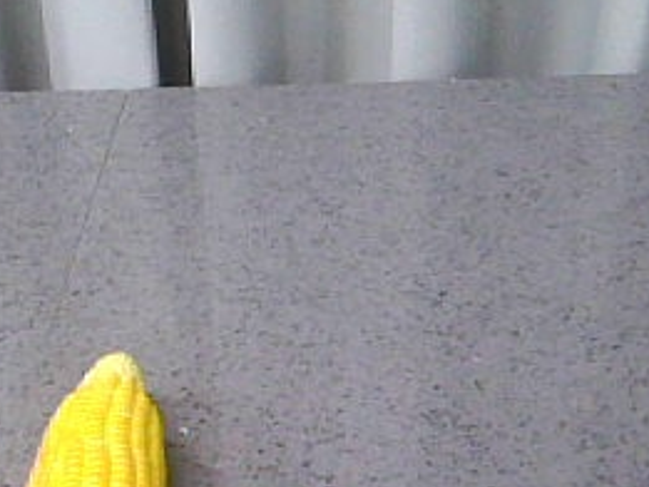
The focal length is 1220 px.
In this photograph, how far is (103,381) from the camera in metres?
0.426

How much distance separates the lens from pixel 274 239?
57.3 cm

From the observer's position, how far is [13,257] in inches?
22.10

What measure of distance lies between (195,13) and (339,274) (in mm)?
230

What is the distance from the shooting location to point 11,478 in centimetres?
43.5

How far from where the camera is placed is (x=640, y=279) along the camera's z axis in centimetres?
53.9

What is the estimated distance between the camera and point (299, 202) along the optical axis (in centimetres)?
60.1

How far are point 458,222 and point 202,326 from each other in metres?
0.139

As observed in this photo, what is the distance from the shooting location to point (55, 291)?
21.15 inches

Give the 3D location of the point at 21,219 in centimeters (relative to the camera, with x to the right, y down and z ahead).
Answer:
(-14.8, -1.2, 58.9)

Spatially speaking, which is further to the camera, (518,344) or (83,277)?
(83,277)

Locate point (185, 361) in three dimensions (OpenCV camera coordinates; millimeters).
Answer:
(-57, 48, 495)

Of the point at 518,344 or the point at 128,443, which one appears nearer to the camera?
the point at 128,443

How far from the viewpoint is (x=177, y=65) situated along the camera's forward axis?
0.734 m

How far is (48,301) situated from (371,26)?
10.94 inches

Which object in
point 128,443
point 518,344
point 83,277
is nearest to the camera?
point 128,443

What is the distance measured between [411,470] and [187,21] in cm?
37.1

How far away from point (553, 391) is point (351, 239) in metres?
0.133

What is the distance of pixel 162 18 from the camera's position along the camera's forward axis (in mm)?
717

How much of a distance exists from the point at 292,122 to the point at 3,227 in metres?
0.173

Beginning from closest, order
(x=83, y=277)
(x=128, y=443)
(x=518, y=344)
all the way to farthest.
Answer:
(x=128, y=443) → (x=518, y=344) → (x=83, y=277)

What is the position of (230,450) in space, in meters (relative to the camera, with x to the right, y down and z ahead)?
(-0.035, 0.077, 0.448)

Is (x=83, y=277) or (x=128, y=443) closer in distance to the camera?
(x=128, y=443)
